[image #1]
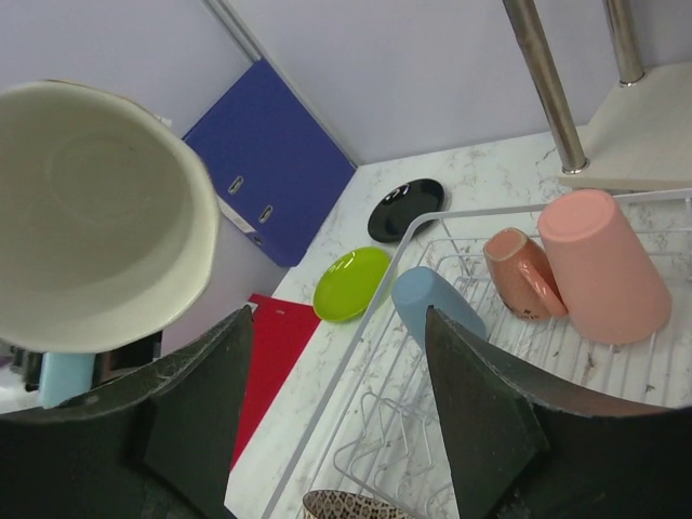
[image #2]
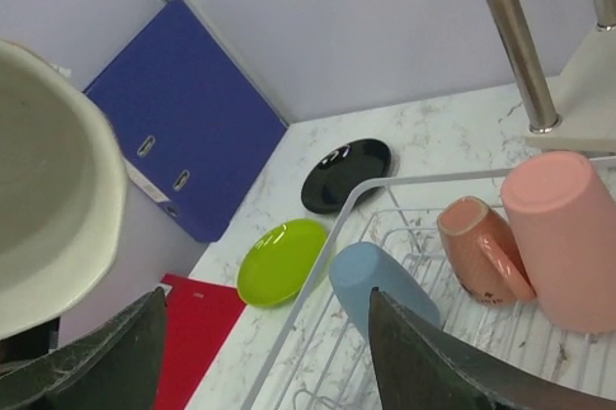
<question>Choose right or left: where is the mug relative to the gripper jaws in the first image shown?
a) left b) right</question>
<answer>b</answer>
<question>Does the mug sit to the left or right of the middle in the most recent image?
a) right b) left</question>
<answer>a</answer>
